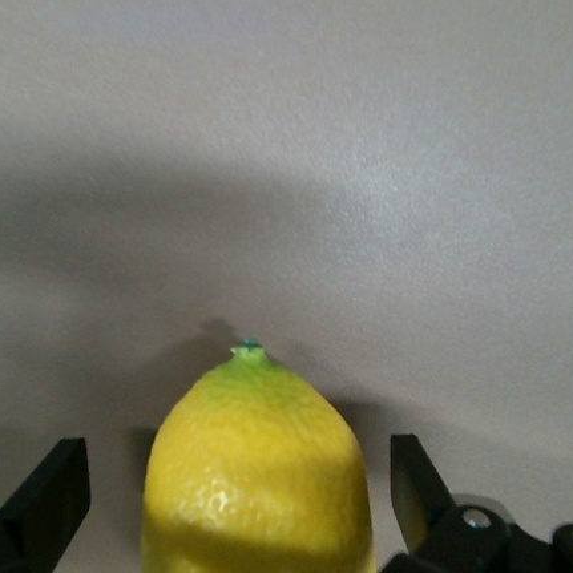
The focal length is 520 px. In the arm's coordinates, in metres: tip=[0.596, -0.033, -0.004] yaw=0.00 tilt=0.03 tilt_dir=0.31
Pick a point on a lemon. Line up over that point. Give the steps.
Lemon: at (254, 483)
Spot straight below the gripper: (240, 443)
Gap right in the picture ≈ 0.004 m
Gap up in the picture ≈ 0.017 m (measured parallel to the ground, though from here the point appears below the landing spot)
Picture right, in the arm's axes = (cos(yaw), sin(yaw)) = (cos(0.00), sin(0.00)) = (1.000, 0.000)
Picture up, in the arm's axes = (-sin(yaw), cos(yaw)) = (0.000, 1.000)
Move = gap right * picture right + gap up * picture up = 0.004 * (1.000, 0.000) + 0.017 * (0.000, 1.000) = (0.004, 0.017) m
Goal = tip + move = (0.596, -0.033) + (0.004, 0.017) = (0.600, -0.016) m
Length of the move = sqrt(0.004^2 + 0.017^2) = 0.017 m
Lined up to begin with (within 0.02 m)? 0.017 < 0.02, so yes
